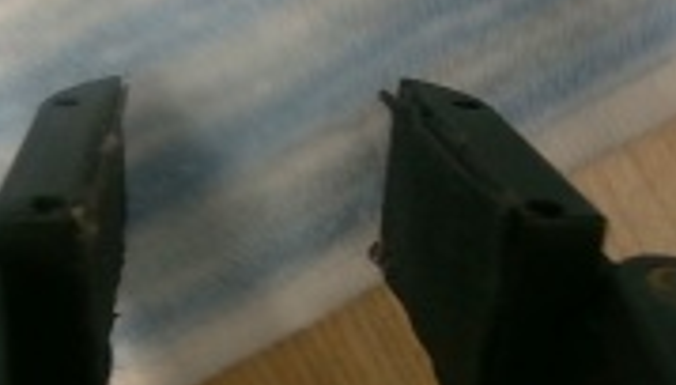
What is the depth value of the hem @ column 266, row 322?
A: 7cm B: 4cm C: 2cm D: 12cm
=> D
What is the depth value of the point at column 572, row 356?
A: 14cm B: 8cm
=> B
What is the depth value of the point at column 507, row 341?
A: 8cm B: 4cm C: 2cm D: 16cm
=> A
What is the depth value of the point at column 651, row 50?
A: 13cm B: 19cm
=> A
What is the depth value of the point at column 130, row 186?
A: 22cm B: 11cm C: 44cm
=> B
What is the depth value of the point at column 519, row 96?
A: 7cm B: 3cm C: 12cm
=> C
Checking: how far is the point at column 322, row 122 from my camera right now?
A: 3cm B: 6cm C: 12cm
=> C
